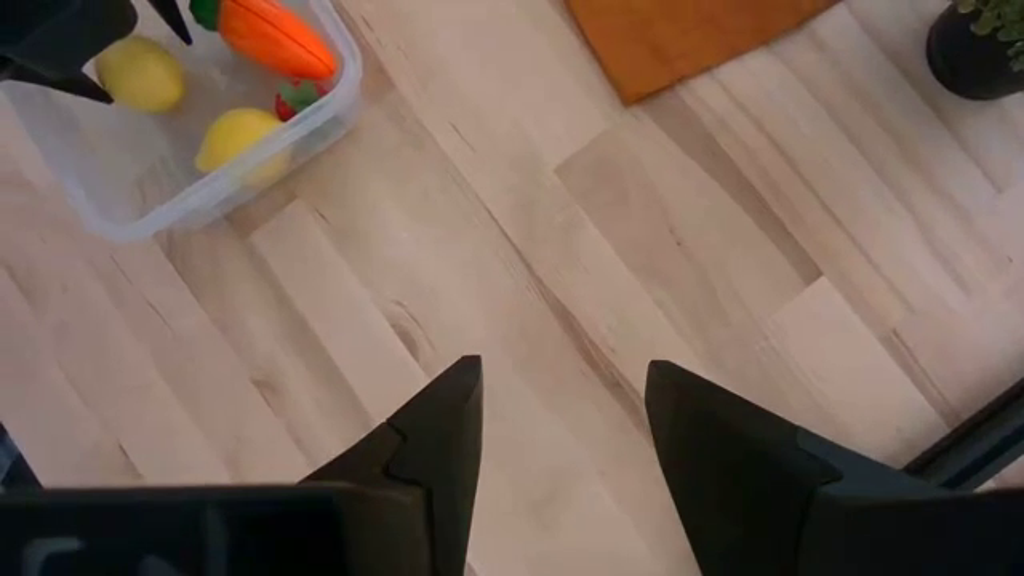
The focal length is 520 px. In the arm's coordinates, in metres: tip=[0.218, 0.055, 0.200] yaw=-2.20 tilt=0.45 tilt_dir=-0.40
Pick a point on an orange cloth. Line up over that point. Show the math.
Orange cloth: at (660, 40)
Going straight down, the gripper lands at: (562, 348)
Gap right in the picture ≈ 0.061 m
Gap up in the picture ≈ 0.192 m
Picture right, in the arm's axes = (cos(yaw), sin(yaw)) = (cos(-2.20), sin(-2.20)) = (-0.589, -0.808)
Picture up, in the arm's axes = (-sin(yaw), cos(yaw)) = (0.808, -0.589)
Move = gap right * picture right + gap up * picture up = 0.061 * (-0.589, -0.808) + 0.192 * (0.808, -0.589) = (0.119, -0.162) m
Goal = tip + move = (0.218, 0.055) + (0.119, -0.162) = (0.337, -0.107) m
Length of the move = sqrt(0.119^2 + (-0.162)^2) = 0.201 m
Lined up to begin with (within 0.02 m)? 0.201 >= 0.02, so no
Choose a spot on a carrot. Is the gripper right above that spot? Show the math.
Carrot: at (264, 31)
Going straight down, the gripper lands at: (562, 348)
Gap right in the picture ≈ -0.173 m
Gap up in the picture ≈ 0.185 m
Picture right, in the arm's axes = (cos(yaw), sin(yaw)) = (cos(-2.20), sin(-2.20)) = (-0.589, -0.808)
Picture up, in the arm's axes = (-sin(yaw), cos(yaw)) = (0.808, -0.589)
Move = gap right * picture right + gap up * picture up = -0.173 * (-0.589, -0.808) + 0.185 * (0.808, -0.589) = (0.251, 0.031) m
Goal = tip + move = (0.218, 0.055) + (0.251, 0.031) = (0.469, 0.086) m
Length of the move = sqrt(0.251^2 + 0.031^2) = 0.253 m
Lined up (within 0.02 m)? 0.253 >= 0.02, so no
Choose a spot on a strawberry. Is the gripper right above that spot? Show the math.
Strawberry: at (300, 93)
Going straight down, the gripper lands at: (562, 348)
Gap right in the picture ≈ -0.152 m
Gap up in the picture ≈ 0.148 m
Picture right, in the arm's axes = (cos(yaw), sin(yaw)) = (cos(-2.20), sin(-2.20)) = (-0.589, -0.808)
Picture up, in the arm's axes = (-sin(yaw), cos(yaw)) = (0.808, -0.589)
Move = gap right * picture right + gap up * picture up = -0.152 * (-0.589, -0.808) + 0.148 * (0.808, -0.589) = (0.209, 0.036) m
Goal = tip + move = (0.218, 0.055) + (0.209, 0.036) = (0.427, 0.091) m
Length of the move = sqrt(0.209^2 + 0.036^2) = 0.212 m
Lined up (within 0.02 m)? 0.212 >= 0.02, so no
